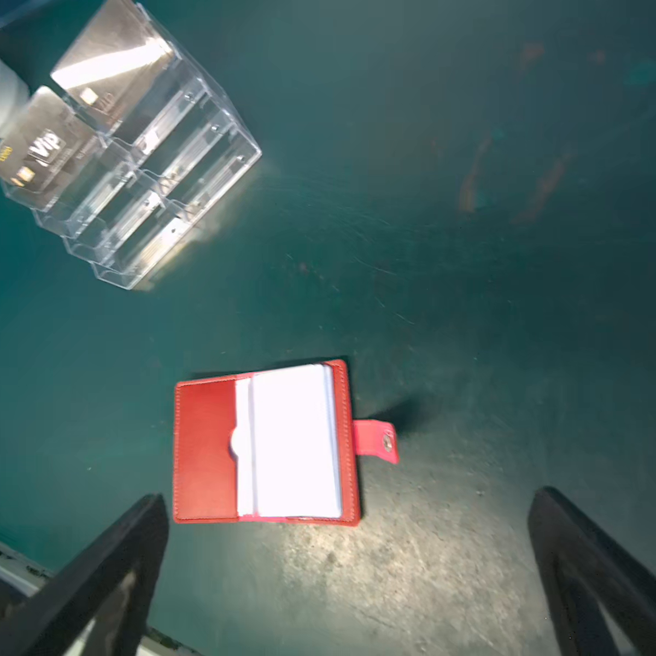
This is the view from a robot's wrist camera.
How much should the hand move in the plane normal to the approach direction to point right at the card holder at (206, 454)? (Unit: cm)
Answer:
To line the gripper up with the card holder at (206, 454) in its own frame, it should move 10.6 cm left and 14.4 cm down.
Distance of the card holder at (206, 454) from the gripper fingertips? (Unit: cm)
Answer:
The card holder at (206, 454) sits 24.2 cm from the gripper's fingertips.
